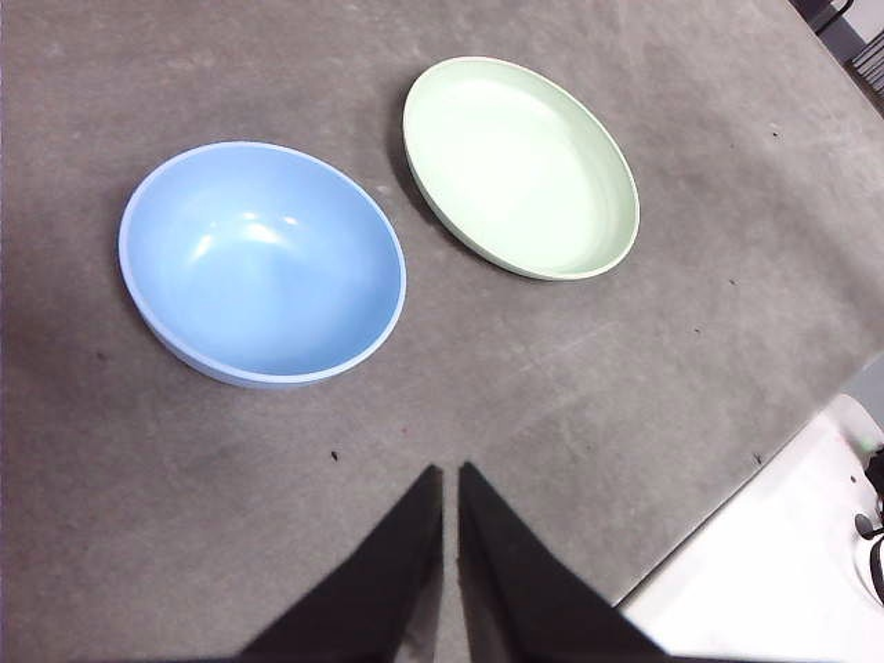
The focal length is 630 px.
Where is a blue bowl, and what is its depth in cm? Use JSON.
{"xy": [263, 263], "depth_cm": 35.3}
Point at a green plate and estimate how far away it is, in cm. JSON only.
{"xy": [514, 165], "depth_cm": 49.1}
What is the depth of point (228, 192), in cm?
33.9
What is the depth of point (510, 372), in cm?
40.8
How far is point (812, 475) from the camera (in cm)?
48.7
